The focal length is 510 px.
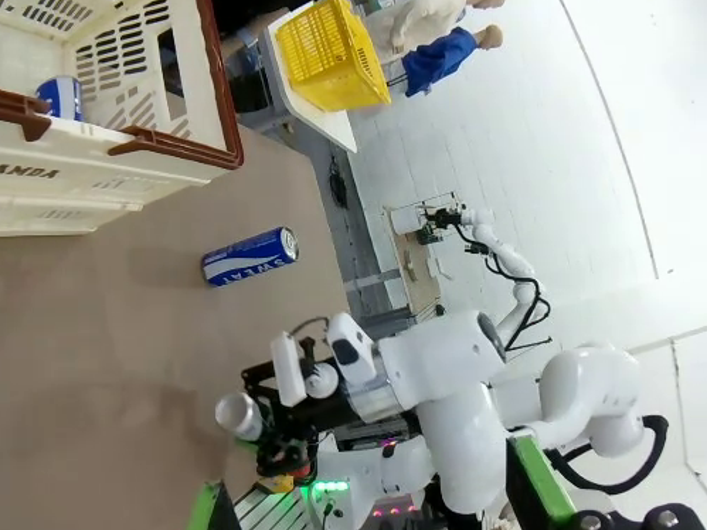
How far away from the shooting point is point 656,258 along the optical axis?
385.3 centimetres

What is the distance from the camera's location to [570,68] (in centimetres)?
391.3

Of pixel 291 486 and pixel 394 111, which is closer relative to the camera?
pixel 291 486

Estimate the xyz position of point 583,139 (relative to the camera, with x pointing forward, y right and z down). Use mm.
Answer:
(3953, 1923, -1074)

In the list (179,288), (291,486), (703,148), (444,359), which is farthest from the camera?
(703,148)

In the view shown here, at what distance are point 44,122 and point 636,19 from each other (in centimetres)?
480.1

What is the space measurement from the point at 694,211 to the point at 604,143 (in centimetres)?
99.0

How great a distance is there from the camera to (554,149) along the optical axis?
403.4 cm

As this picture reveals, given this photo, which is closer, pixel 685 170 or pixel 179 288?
pixel 179 288

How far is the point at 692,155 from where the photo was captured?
366.1cm

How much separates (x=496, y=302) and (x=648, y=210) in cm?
155.1

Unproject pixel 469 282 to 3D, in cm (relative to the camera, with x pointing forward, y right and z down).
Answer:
(426.9, 98.3, 14.3)

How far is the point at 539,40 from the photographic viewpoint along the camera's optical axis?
12.999 ft

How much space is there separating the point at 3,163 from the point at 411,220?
272.9cm

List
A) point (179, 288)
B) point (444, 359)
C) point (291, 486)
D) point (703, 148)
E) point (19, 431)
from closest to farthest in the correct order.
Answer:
point (19, 431) → point (444, 359) → point (179, 288) → point (291, 486) → point (703, 148)

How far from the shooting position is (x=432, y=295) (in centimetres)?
295.9

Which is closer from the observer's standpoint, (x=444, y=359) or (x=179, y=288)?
(x=444, y=359)

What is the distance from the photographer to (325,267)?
1255mm

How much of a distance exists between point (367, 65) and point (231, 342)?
3.134ft

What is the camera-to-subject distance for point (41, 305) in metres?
0.42

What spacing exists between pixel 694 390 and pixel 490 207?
8.241 feet

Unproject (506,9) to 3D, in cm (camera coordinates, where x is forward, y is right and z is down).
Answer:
(401.4, 134.3, -226.1)

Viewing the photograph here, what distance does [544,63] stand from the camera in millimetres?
3976
